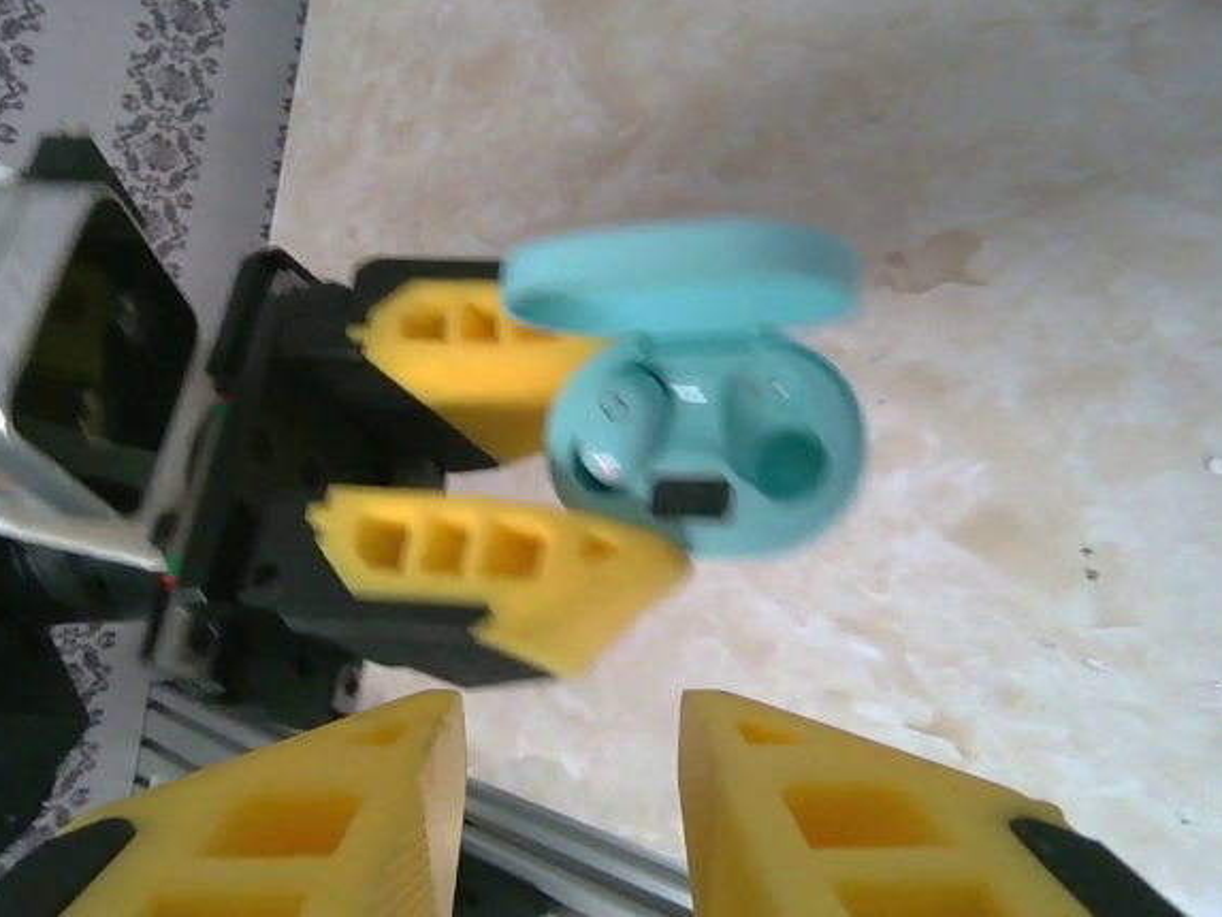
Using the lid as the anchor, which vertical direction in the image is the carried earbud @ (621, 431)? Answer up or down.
down
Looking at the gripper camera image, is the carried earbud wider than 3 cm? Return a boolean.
false
